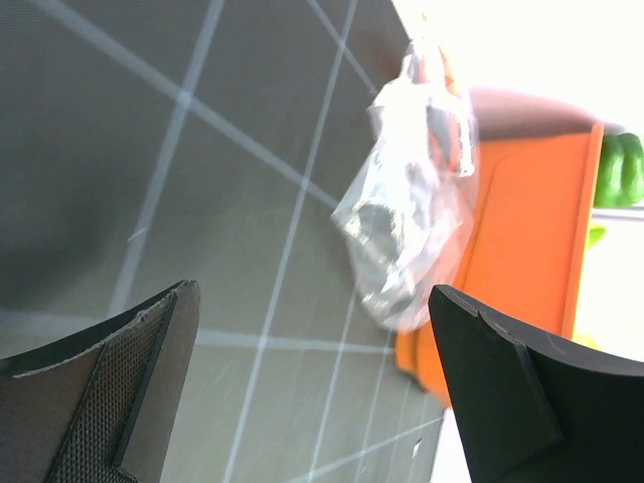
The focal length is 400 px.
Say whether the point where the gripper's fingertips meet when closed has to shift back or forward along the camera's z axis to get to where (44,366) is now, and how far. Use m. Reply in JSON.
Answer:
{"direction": "back", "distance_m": 0.074}

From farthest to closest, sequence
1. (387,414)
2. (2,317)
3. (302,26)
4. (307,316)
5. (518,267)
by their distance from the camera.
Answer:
(387,414)
(518,267)
(307,316)
(302,26)
(2,317)

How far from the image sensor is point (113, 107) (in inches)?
6.11

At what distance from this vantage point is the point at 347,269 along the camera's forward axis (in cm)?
33.4

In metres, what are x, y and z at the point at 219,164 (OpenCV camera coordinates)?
(-0.053, -0.041, 0.204)

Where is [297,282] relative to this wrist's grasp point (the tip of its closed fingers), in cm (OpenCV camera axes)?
(-1.4, 0.9, 12.6)

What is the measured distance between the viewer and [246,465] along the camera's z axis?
0.252m

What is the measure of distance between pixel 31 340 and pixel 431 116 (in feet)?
0.961

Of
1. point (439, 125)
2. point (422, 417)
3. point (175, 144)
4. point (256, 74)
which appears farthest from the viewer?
point (422, 417)

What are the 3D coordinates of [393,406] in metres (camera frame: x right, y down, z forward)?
(0.085, 0.195, 0.473)

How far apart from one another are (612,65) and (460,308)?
41.4cm

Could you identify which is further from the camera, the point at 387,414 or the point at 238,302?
the point at 387,414

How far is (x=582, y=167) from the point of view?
1.395 ft

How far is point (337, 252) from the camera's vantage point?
0.316 metres

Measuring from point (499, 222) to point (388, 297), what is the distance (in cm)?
19.4

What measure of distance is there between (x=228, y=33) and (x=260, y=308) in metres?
0.154

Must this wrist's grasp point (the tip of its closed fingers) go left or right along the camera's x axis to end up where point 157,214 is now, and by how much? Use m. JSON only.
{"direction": "left", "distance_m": 0.071}

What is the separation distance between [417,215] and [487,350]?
0.204m

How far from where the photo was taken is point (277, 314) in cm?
26.0

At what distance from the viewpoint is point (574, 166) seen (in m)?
0.430

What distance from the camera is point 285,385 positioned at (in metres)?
0.278

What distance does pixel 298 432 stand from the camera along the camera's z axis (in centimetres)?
30.0

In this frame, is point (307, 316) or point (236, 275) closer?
point (236, 275)

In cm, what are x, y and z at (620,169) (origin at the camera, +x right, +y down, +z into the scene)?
(35.2, -8.8, 46.2)

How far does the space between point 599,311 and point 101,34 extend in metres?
0.775

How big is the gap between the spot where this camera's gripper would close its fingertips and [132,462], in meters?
0.078

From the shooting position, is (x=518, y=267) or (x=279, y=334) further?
(x=518, y=267)
